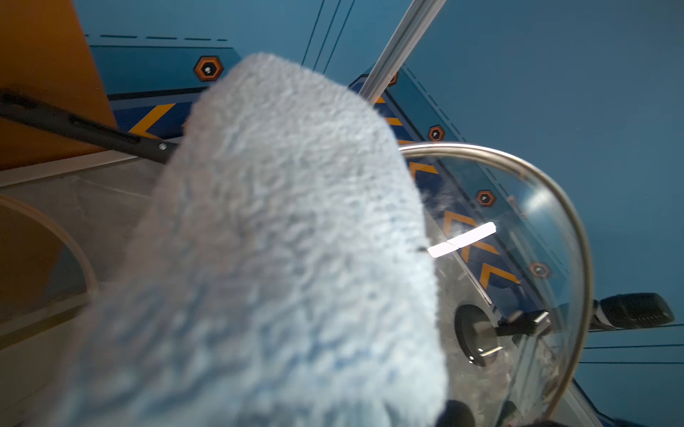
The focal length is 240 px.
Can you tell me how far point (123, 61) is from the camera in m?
0.30

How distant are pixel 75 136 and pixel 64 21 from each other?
0.11m

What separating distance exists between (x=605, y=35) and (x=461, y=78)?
0.22m

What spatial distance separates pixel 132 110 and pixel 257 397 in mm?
461

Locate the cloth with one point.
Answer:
(289,240)

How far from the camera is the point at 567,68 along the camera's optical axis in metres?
0.43

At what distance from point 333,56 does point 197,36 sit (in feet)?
0.93

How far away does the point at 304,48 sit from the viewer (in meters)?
0.46

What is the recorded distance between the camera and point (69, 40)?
0.843 feet

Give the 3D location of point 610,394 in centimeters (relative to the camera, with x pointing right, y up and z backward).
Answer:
(64.6, -40.4, -55.9)

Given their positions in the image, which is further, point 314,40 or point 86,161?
point 314,40

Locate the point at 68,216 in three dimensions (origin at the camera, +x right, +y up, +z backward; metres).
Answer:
(-0.346, -0.008, -0.310)

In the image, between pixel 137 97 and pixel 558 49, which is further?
pixel 558 49

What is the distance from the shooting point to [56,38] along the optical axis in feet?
0.82

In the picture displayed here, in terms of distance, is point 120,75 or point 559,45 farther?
point 559,45

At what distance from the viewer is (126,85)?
1.068ft

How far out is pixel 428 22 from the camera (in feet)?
1.80

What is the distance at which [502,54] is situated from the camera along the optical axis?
48.5cm
